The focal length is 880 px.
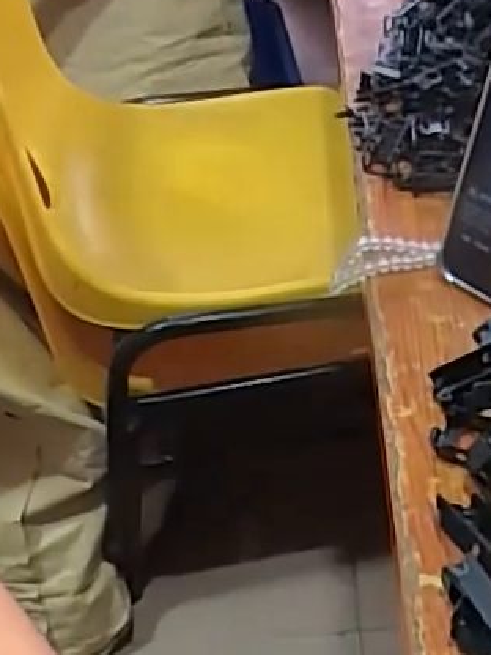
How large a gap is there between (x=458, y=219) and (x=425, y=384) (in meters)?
0.094

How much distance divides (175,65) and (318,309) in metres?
0.532

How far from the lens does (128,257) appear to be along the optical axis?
33.57 inches

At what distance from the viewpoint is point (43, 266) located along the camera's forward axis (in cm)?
70.9

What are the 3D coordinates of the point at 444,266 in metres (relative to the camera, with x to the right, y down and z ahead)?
(0.108, -0.032, 0.473)

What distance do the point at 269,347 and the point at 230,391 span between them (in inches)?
2.44

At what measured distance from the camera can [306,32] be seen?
1.821 meters

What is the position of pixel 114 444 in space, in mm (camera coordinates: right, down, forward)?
(-125, 113, 840)

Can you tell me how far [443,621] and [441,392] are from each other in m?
0.119

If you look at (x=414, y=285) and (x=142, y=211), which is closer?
(x=414, y=285)

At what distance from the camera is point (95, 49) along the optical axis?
113.7 centimetres

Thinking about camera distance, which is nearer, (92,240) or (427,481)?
(427,481)

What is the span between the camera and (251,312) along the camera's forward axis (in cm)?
74.2

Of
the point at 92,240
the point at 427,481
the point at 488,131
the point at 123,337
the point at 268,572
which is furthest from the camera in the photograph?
the point at 268,572

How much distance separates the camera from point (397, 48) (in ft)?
2.053

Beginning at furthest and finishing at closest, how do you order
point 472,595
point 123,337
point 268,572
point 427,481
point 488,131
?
point 268,572, point 123,337, point 488,131, point 427,481, point 472,595

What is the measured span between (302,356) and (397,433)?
14.52 inches

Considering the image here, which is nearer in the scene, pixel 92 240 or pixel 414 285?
pixel 414 285

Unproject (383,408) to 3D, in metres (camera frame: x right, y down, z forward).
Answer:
(0.067, 0.040, 0.420)

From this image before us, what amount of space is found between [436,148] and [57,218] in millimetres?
397

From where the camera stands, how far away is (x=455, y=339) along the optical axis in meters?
0.443

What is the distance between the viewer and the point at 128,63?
3.759 feet

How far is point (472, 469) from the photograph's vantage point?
37.3 cm
